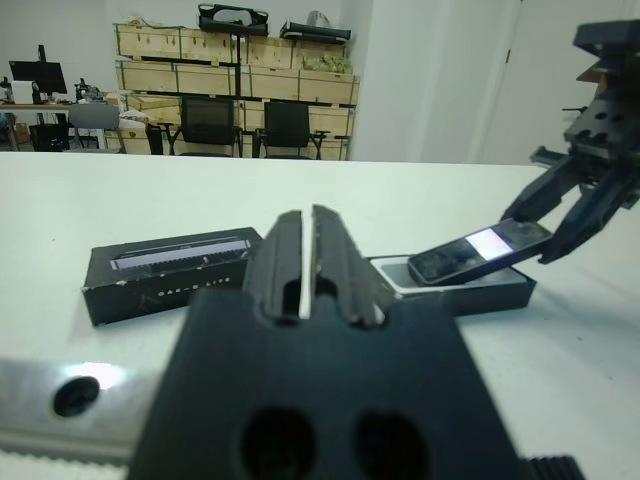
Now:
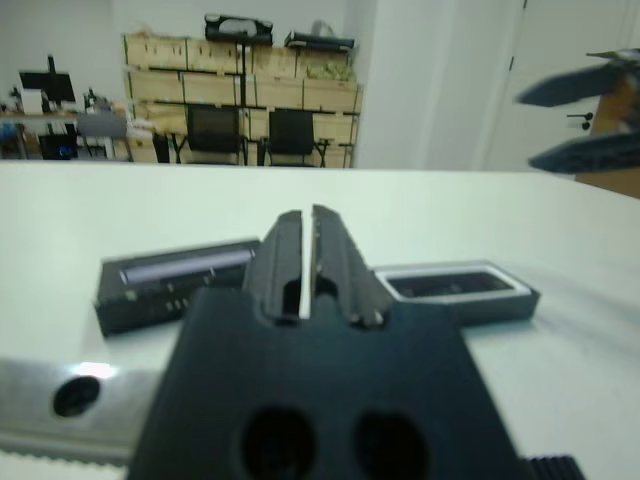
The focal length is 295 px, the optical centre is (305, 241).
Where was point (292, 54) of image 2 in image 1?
[288, 45]
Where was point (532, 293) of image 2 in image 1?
[527, 281]
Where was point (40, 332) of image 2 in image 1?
[29, 322]
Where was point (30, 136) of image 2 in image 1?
[21, 126]
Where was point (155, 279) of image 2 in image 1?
[147, 268]
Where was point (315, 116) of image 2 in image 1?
[311, 108]
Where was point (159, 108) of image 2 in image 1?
[152, 99]
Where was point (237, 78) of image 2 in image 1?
[232, 69]
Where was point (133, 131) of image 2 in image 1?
[126, 122]
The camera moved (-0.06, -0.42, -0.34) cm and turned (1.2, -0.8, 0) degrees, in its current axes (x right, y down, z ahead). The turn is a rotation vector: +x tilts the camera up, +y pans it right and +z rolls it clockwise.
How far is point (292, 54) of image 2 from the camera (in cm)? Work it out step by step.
Same point in image 1: (288, 45)
Lens distortion: small
With the camera's turn undone = (288, 45) rotated by (-1.2, 0.8, 0) degrees = (292, 54)
Disparity in x = 292 - 292 = 0 px, too small to triangulate
Depth by eye: about 175.4 cm
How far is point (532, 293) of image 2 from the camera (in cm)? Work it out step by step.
Same point in image 1: (527, 281)
Lens distortion: small
With the camera's turn undone = (527, 281) rotated by (-1.2, 0.8, 0) degrees = (534, 288)
Disparity in y = 288 - 293 = -5 px, too small to triangulate
Depth by eye: about 21.7 cm
